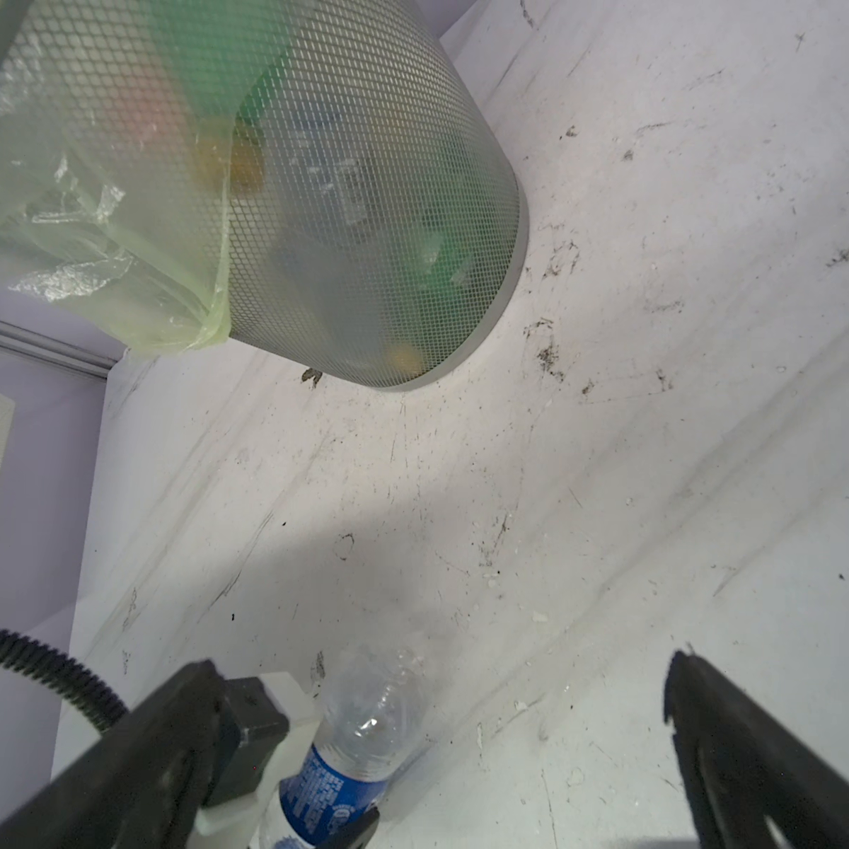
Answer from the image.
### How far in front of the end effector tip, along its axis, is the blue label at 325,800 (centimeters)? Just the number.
7.6

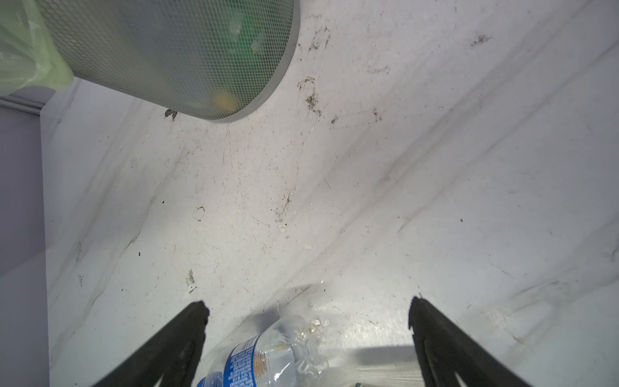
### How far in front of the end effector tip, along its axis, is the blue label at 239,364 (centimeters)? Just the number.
5.0

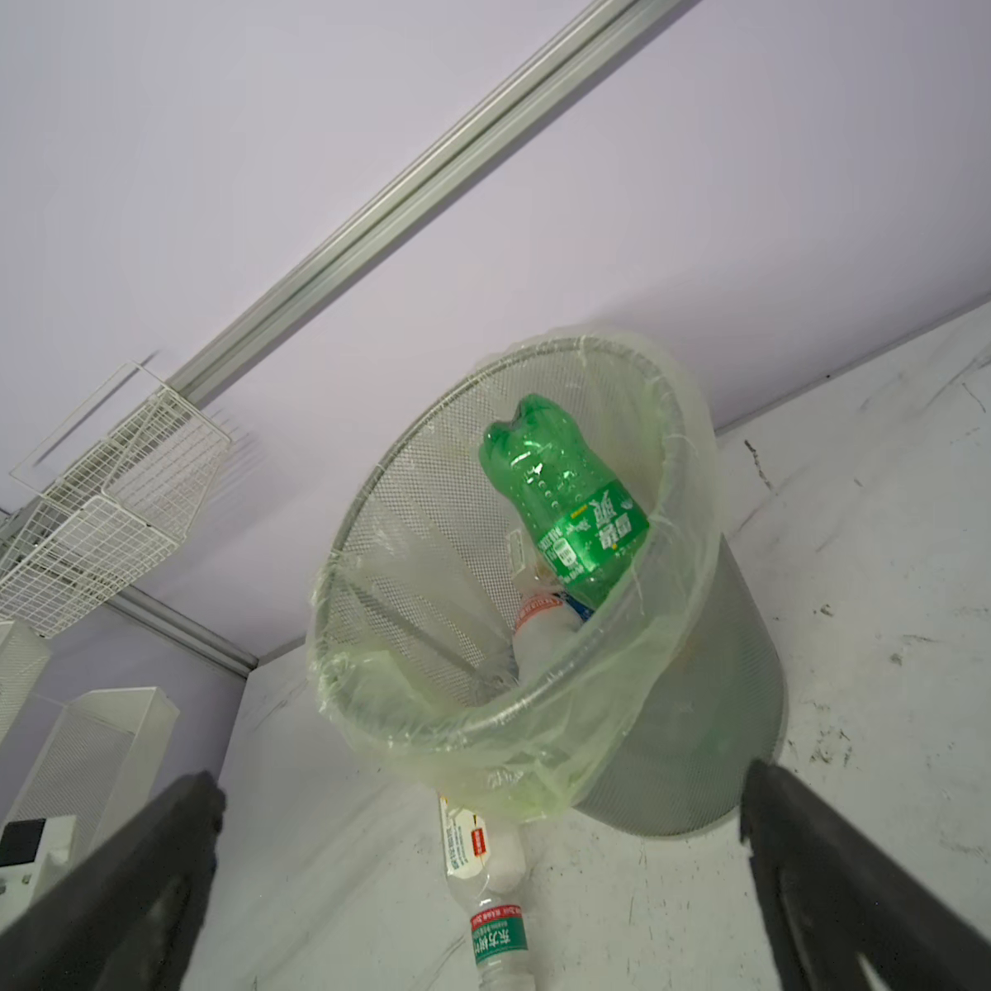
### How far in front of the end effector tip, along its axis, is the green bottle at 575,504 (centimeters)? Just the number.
21.1

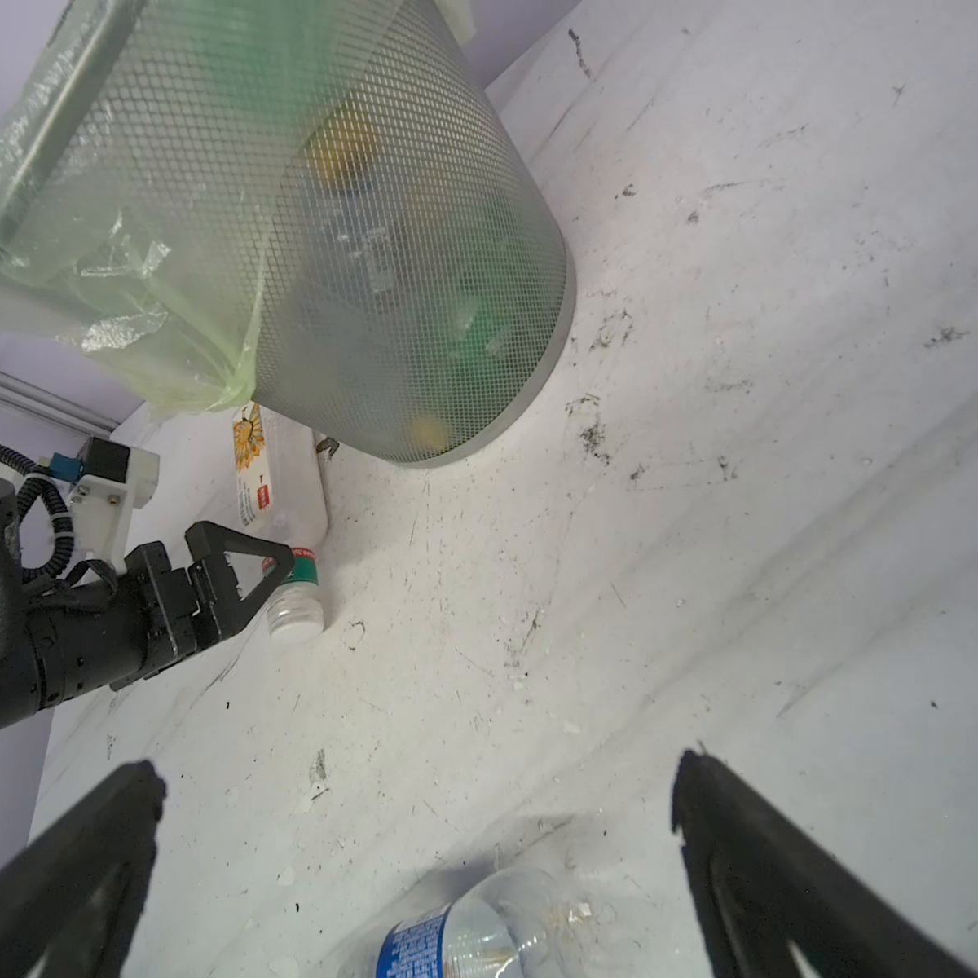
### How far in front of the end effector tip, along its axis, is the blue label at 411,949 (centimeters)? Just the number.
7.0

